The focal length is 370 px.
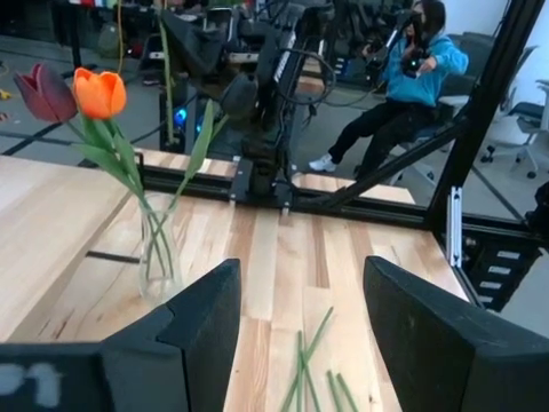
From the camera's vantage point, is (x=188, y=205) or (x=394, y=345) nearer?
(x=394, y=345)

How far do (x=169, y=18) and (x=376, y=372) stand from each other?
47.5cm

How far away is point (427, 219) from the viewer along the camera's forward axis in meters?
0.762

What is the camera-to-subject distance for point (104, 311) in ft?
1.554

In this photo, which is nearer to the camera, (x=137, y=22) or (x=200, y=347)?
(x=200, y=347)

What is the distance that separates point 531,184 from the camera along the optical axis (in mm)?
3353

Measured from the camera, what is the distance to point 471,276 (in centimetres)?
80.8

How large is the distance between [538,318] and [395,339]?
2274 millimetres

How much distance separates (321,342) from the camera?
483mm

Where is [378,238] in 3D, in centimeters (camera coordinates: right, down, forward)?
(20.0, 6.3, 71.6)

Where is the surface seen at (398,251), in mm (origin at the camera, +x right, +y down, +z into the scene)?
(231, 84, 689)

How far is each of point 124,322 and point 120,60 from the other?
181.06 inches

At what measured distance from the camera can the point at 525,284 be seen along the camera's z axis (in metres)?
2.103

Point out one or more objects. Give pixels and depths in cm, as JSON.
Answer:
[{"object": "maroon tulip", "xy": [47, 95], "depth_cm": 30.1}, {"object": "vase", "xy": [158, 258], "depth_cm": 50.5}]

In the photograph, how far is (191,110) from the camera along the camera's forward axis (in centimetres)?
204.0

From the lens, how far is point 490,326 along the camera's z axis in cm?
6.5

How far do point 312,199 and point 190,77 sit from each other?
1.251ft

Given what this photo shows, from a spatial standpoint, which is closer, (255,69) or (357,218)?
(255,69)
